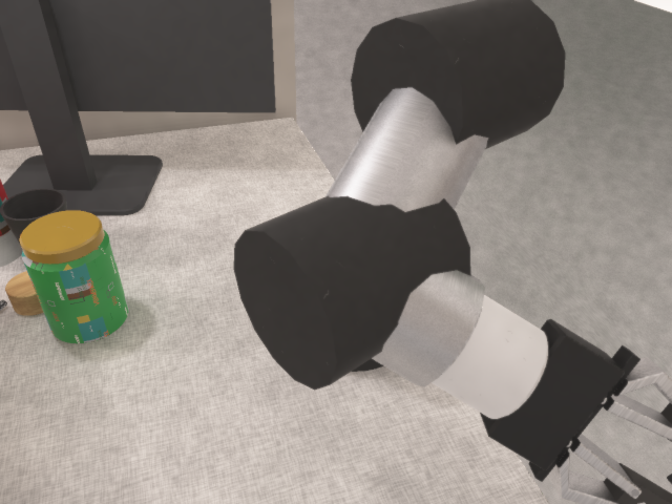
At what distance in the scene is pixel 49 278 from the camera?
1.738ft

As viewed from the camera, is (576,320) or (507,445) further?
(576,320)

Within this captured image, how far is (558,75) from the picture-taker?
1.213 feet

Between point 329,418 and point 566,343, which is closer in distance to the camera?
point 566,343

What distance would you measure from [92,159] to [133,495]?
60.9 cm

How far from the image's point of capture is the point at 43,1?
2.218ft

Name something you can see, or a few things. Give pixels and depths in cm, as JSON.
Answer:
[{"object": "jar", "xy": [75, 275], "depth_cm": 53.4}]

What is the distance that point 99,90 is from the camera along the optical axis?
2.490 ft

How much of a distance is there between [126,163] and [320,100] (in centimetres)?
207.6

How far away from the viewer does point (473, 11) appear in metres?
0.346

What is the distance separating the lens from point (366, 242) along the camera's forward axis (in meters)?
0.294

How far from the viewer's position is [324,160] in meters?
2.328

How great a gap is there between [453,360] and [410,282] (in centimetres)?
5.0

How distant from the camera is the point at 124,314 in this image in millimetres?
609

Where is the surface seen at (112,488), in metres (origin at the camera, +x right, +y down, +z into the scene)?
(-0.186, 0.197, 0.462)

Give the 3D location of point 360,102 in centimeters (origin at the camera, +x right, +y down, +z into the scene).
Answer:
(1.7, -10.3, 38.3)

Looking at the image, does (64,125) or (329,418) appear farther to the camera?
(64,125)

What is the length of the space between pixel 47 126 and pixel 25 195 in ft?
0.409
